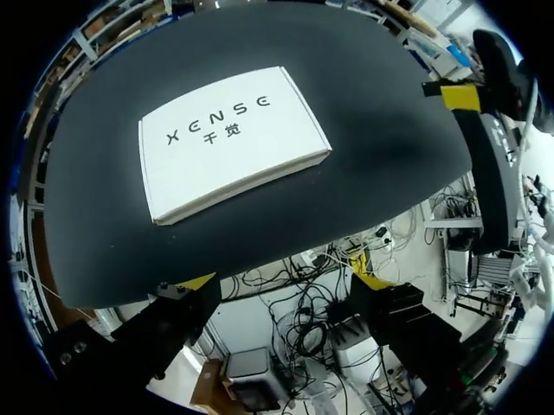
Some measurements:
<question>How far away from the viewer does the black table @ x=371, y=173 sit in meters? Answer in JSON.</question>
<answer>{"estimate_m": 0.226}</answer>
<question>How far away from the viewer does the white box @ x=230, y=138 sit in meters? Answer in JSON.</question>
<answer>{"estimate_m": 0.158}</answer>
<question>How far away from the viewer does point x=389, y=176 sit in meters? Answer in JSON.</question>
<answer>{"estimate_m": 0.230}</answer>
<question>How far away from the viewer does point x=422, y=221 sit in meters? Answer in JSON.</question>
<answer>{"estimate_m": 1.098}</answer>
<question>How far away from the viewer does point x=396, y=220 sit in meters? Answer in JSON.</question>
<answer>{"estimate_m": 1.060}</answer>
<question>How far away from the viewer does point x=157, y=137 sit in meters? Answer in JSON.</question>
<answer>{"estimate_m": 0.149}</answer>
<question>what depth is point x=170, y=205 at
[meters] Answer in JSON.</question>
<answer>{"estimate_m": 0.148}</answer>
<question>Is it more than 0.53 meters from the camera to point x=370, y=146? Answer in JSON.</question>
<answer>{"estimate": false}</answer>
